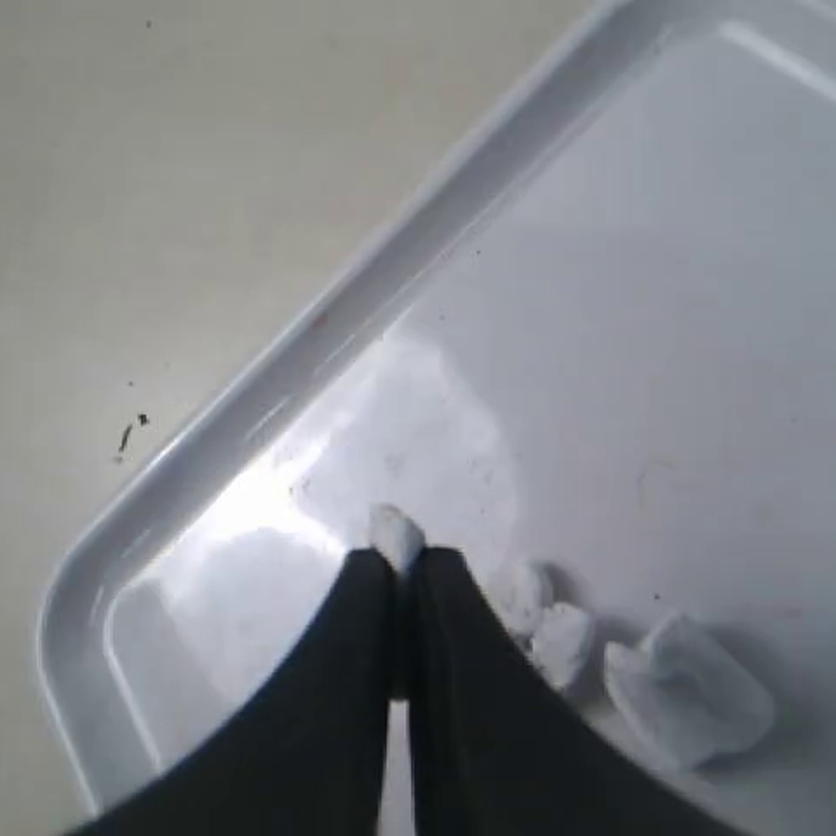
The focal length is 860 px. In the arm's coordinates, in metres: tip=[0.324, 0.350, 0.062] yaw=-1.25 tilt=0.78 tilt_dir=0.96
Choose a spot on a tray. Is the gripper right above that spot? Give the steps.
Tray: at (648, 352)
Spot straight below the gripper: (551, 607)
Error right in the image ≈ 0.019 m
Error up in the image ≈ 0.053 m
Image right, in the arm's axes = (cos(yaw), sin(yaw)) = (cos(-1.25), sin(-1.25)) = (0.315, -0.949)
Image up, in the arm's axes = (-sin(yaw), cos(yaw)) = (0.949, 0.315)
Move = error right × image right + error up × image up = 0.019 × (0.315, -0.949) + 0.053 × (0.949, 0.315) = (0.056, -0.001) m
Target = tip + move = (0.324, 0.350) + (0.056, -0.001) = (0.380, 0.349) m
Distance to move = √(0.056² + (-0.001)²) = 0.056 m
Lined up (within 0.02 m)? 0.056 ≥ 0.02, so no
